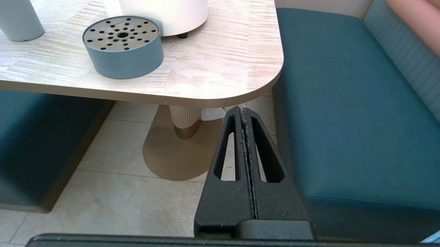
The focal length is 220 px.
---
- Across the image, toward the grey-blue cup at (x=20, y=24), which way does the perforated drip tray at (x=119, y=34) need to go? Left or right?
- left
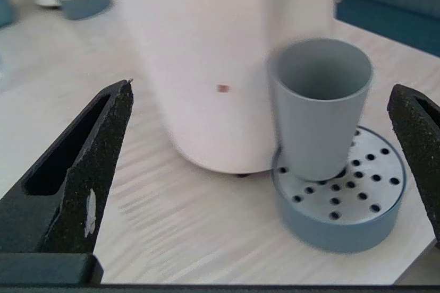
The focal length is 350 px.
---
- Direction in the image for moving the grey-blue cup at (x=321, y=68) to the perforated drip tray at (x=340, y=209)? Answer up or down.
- down
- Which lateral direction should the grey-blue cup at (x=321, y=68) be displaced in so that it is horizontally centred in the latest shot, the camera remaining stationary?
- left
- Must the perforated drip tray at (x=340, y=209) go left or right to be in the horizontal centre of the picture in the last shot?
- left
